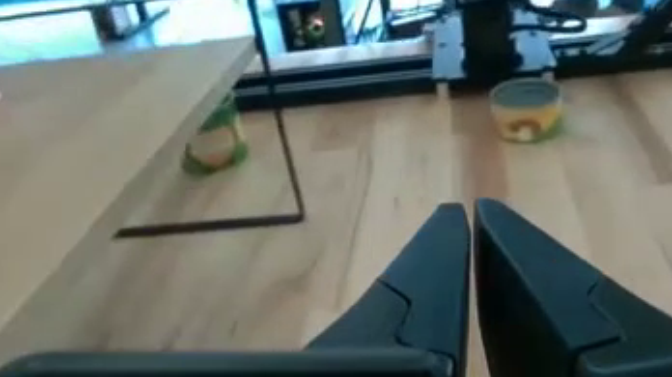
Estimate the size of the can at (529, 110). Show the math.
Real size ≈ 6.1 cm
Edges: (491, 110), (562, 110)
Size in the image = 562 - 491 = 71 px
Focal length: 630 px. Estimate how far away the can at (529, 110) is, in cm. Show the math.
Depth = focal length × real size / size in the image = 630 × 6.1 / 71 = 54.1 cm
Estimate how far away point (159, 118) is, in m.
0.30
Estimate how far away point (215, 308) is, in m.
0.40
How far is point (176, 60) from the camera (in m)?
0.39
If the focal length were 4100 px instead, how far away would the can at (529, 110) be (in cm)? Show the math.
Depth = focal length × real size / size in the image = 4100 × 6.1 / 71 = 352.3 cm
